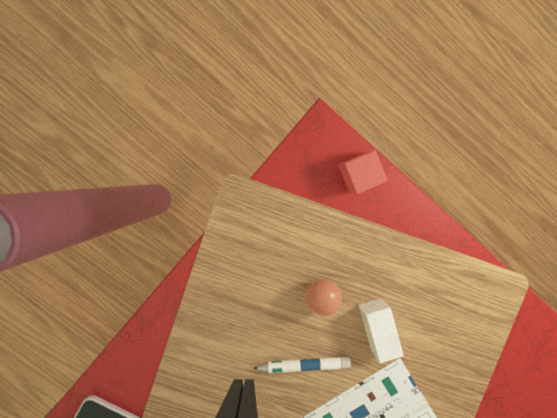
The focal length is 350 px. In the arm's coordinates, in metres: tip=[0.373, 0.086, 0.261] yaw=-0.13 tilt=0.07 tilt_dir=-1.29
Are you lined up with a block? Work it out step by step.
Block: pixel (381, 330)
Where the gripper would land: (259, 234)
Offset right in the image ≈ 0.137 m
Offset up in the image ≈ -0.108 m
Image right, in the arm's axes = (cos(yaw), sin(yaw)) = (cos(-0.13), sin(-0.13)) = (0.992, -0.130)
Image up, in the arm's axes = (-sin(yaw), cos(yaw)) = (0.130, 0.992)
Move = offset right · image right + offset up · image up = 0.137 · (0.992, -0.130) + (-0.108) · (0.130, 0.992) = (0.122, -0.125) m
New position = tip + move = (0.373, 0.086) + (0.122, -0.125) = (0.495, -0.039) m
Distance to move = √(0.122² + (-0.125)²) = 0.175 m
Lined up (within 0.02 m)? 0.175 ≥ 0.02, so no
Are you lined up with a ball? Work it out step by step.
Ball: pixel (323, 297)
Where the gripper would land: (259, 234)
Offset right in the image ≈ 0.069 m
Offset up in the image ≈ -0.066 m
Image right, in the arm's axes = (cos(yaw), sin(yaw)) = (cos(-0.13), sin(-0.13)) = (0.992, -0.130)
Image up, in the arm's axes = (-sin(yaw), cos(yaw)) = (0.130, 0.992)
Move = offset right · image right + offset up · image up = 0.069 · (0.992, -0.130) + (-0.066) · (0.130, 0.992) = (0.060, -0.074) m
New position = tip + move = (0.373, 0.086) + (0.060, -0.074) = (0.433, 0.012) m
Distance to move = √(0.060² + (-0.074)²) = 0.095 m
Lined up (within 0.02 m)? 0.095 ≥ 0.02, so no
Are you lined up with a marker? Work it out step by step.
Marker: pixel (305, 365)
Where the gripper would land: (259, 234)
Offset right in the image ≈ 0.052 m
Offset up in the image ≈ -0.159 m
Image right, in the arm's axes = (cos(yaw), sin(yaw)) = (cos(-0.13), sin(-0.13)) = (0.992, -0.130)
Image up, in the arm's axes = (-sin(yaw), cos(yaw)) = (0.130, 0.992)
Move = offset right · image right + offset up · image up = 0.052 · (0.992, -0.130) + (-0.159) · (0.130, 0.992) = (0.031, -0.164) m
New position = tip + move = (0.373, 0.086) + (0.031, -0.164) = (0.404, -0.078) m
Distance to move = √(0.031² + (-0.164)²) = 0.167 m
Lined up (within 0.02 m)? 0.167 ≥ 0.02, so no
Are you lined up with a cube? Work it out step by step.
Cube: pixel (363, 172)
Where the gripper would land: (259, 234)
Offset right in the image ≈ 0.115 m
Offset up in the image ≈ 0.070 m
Image right, in the arm's axes = (cos(yaw), sin(yaw)) = (cos(-0.13), sin(-0.13)) = (0.992, -0.130)
Image up, in the arm's axes = (-sin(yaw), cos(yaw)) = (0.130, 0.992)
Move = offset right · image right + offset up · image up = 0.115 · (0.992, -0.130) + 0.070 · (0.130, 0.992) = (0.123, 0.054) m
New position = tip + move = (0.373, 0.086) + (0.123, 0.054) = (0.496, 0.140) m
Distance to move = √(0.123² + 0.054²) = 0.134 m
Lined up (within 0.02 m)? 0.134 ≥ 0.02, so no
